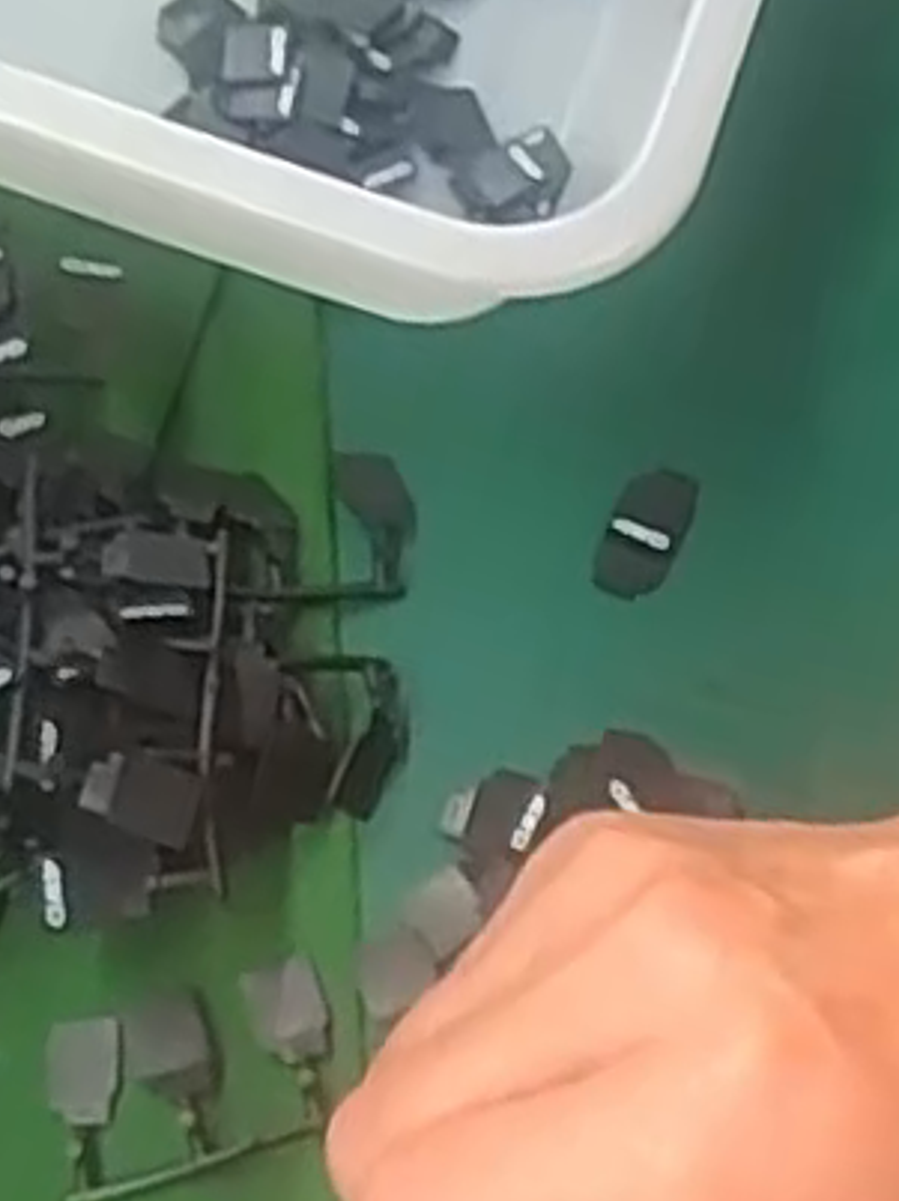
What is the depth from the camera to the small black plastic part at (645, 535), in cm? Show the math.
Edges: (672, 468), (618, 600)
True span parallel to the image plane ≈ 2.8 cm
Span in pixels = √((672 - 618)² + (600 - 468)²) = 143 px
Focal length ≈ 1740 px
Distance from the camera = focal length · true span / span in pixels = 1740 · 2.8 / 143 = 34.1 cm
